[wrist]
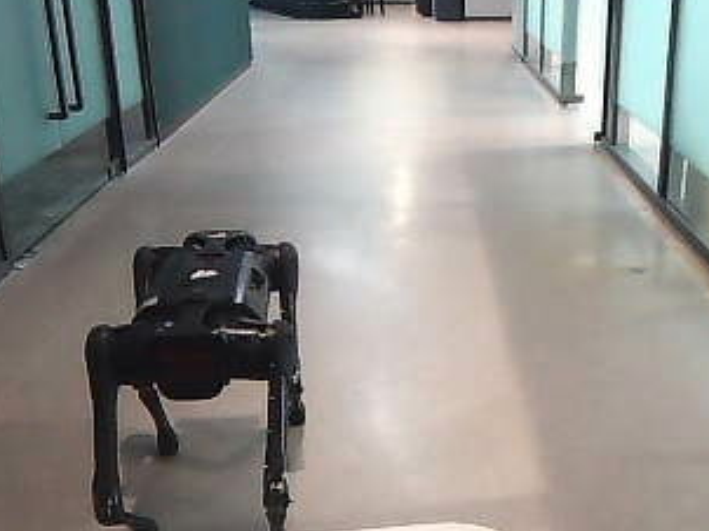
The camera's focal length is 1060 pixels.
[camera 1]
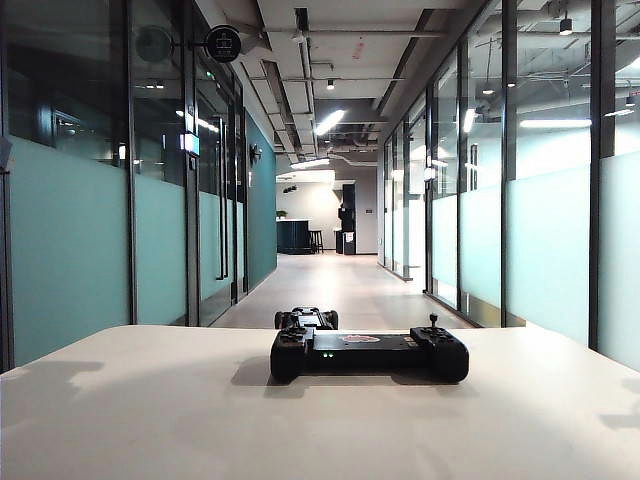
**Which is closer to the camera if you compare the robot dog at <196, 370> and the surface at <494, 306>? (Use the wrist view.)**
the robot dog at <196, 370>

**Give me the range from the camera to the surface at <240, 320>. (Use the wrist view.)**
5.7 ft

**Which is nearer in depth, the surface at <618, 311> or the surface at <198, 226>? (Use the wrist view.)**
the surface at <618, 311>

